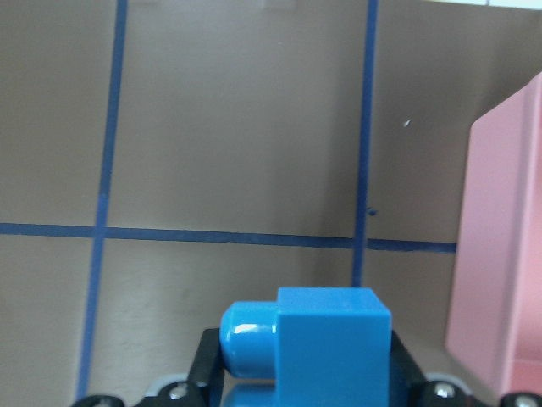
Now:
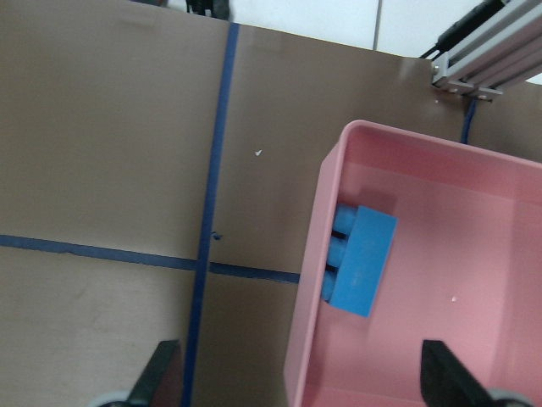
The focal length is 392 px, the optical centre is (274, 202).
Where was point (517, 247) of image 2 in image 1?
out of view
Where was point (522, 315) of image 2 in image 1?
out of view
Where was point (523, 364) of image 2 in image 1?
out of view
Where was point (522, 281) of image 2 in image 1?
out of view
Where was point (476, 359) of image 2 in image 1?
out of view
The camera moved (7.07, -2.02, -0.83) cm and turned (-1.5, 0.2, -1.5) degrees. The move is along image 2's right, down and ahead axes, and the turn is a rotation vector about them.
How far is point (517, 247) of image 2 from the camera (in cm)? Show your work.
Match in image 1: out of view, so can't triangulate
Depth ≈ 40.2 cm
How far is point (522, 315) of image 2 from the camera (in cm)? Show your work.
Match in image 1: out of view, so can't triangulate
Depth ≈ 40.1 cm
